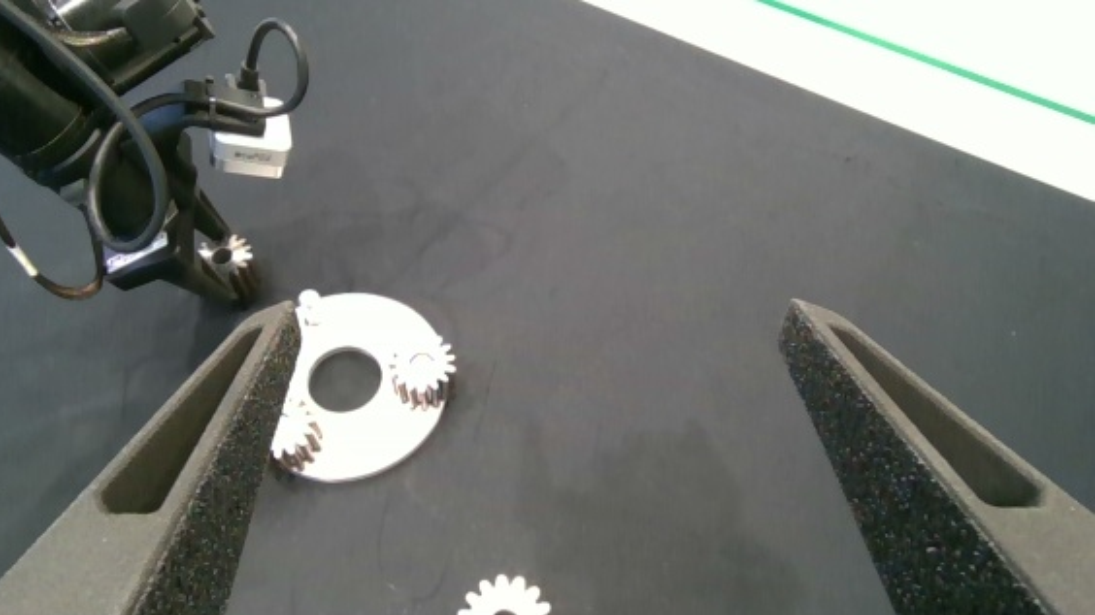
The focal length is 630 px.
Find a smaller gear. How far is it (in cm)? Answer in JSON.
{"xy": [299, 435], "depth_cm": 37.9}
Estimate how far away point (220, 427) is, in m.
0.090
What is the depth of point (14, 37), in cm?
28.4
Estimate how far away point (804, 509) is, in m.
0.390
